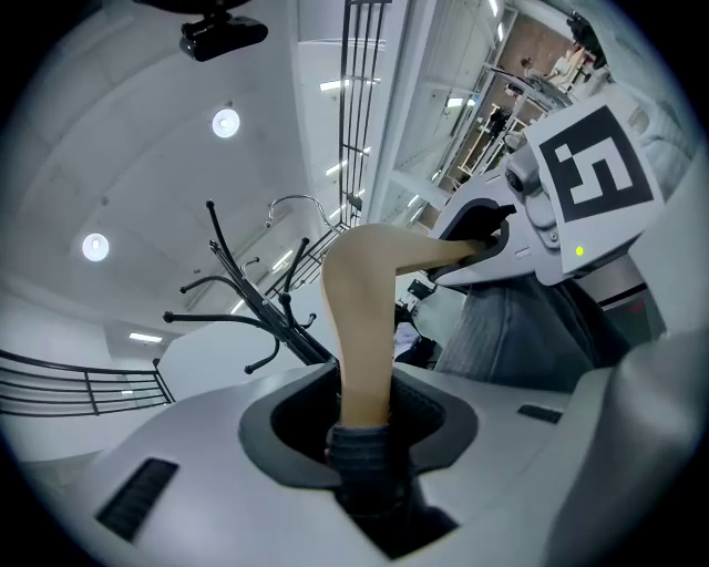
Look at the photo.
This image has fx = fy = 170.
**Question:** Which is farther out, the spot at [386, 151] or the spot at [361, 408]? Tell me briefly.
**Answer:** The spot at [386, 151], by depth.

**Question:** Which is farther out, the spot at [335, 290] or the spot at [437, 399]? Tell me briefly.
**Answer:** The spot at [335, 290], by depth.

**Question:** Which is farther out, the spot at [448, 224] or the spot at [413, 372]? Tell me briefly.
**Answer:** The spot at [448, 224], by depth.

**Question:** Guess how far the spot at [468, 207] is from the lens. A rough figure will do. Tell me briefly.
**Answer:** Roughly 13 centimeters from the viewpoint.

**Question:** Using depth, how far is the spot at [468, 207] from the spot at [448, 224]? A rough figure will do. Tell me briefly.
**Answer:** Roughly 3 centimeters.

